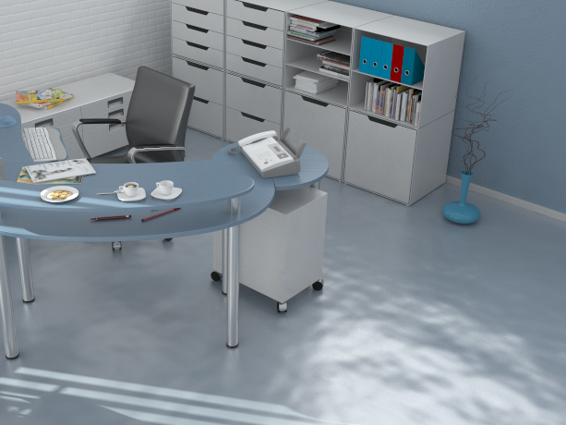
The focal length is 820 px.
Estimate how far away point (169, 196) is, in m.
3.61
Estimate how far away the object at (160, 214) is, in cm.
374.5
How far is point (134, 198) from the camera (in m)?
3.57
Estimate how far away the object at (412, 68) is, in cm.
542.0
